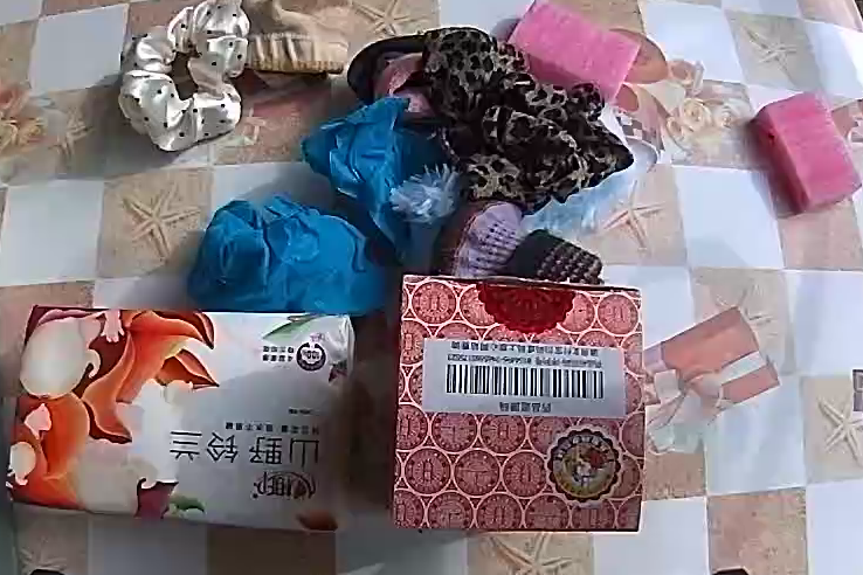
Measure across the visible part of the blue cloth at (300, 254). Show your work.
Physical span ≈ 8.3 cm
Edge pixels: (197, 251), (369, 256)
Span in pixels = √((369 - 197)² + (256 - 251)²) = 172 px
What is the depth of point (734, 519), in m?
0.358
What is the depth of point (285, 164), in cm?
38.9
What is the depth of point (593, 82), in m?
0.376
